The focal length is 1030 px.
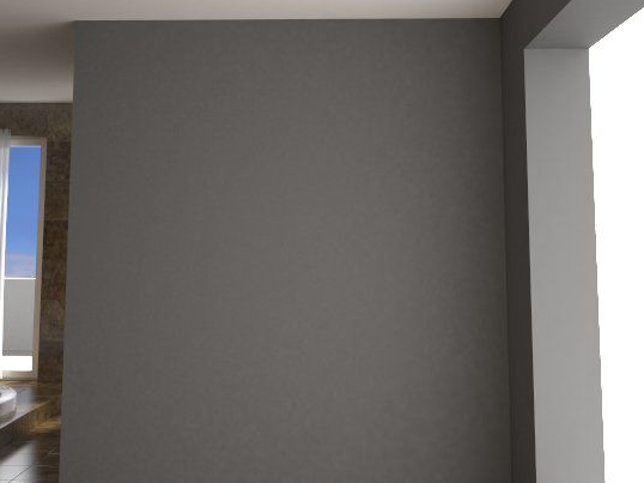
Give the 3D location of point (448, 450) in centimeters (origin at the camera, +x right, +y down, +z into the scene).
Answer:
(64, 104, 556)

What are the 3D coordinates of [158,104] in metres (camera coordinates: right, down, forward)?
(-0.89, -0.74, 5.58)

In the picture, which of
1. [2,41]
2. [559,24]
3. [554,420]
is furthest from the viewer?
[2,41]

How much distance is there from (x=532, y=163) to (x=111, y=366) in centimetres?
244

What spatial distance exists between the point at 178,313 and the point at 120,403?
1.80 feet

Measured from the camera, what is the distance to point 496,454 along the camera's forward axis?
555 cm

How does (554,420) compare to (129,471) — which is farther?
(129,471)

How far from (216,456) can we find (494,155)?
214cm

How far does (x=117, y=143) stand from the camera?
5.59m

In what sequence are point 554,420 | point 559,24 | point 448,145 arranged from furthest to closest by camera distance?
point 448,145
point 554,420
point 559,24

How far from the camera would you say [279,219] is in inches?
219

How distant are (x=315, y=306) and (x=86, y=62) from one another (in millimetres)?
1810

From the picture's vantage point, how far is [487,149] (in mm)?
5529

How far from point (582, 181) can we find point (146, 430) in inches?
102

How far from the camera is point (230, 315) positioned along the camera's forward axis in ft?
18.3

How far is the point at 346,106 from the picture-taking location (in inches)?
218

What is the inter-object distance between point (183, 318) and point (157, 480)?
0.83m

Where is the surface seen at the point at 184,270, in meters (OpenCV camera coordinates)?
(-0.73, 0.14, 5.58)

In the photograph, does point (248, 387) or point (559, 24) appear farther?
point (248, 387)

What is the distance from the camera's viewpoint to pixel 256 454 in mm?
5586

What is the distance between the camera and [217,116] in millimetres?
5568

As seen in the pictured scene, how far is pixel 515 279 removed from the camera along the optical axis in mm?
5235

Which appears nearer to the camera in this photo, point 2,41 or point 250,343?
point 250,343
